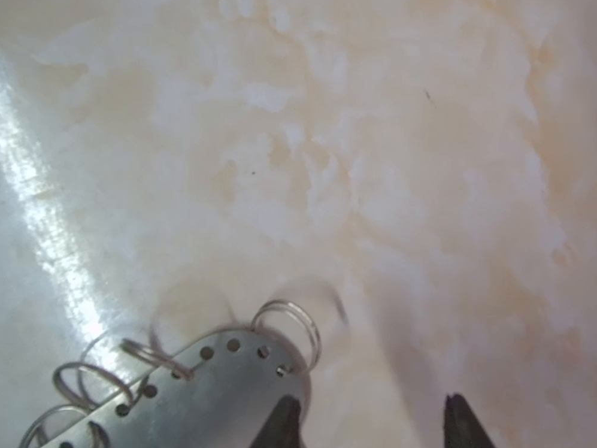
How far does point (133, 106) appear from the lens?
0.431ft

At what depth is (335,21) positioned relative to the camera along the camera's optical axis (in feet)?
0.402

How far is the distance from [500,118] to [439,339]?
0.073m

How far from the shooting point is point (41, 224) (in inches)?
5.47

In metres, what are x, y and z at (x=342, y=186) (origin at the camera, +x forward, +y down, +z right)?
(0.130, -0.012, 0.015)

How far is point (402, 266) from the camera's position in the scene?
13.3cm

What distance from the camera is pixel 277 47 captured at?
125 millimetres

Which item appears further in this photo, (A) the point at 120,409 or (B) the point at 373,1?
(A) the point at 120,409

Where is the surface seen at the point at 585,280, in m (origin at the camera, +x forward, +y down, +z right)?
(0.129, 0.019, 0.102)

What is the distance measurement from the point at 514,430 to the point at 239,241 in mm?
115

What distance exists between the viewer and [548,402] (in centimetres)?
13.6

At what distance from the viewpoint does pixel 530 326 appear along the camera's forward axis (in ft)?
0.435

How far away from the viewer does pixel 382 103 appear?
0.125 m

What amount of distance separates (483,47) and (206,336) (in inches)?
4.98

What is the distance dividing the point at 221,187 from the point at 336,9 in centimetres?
6.4
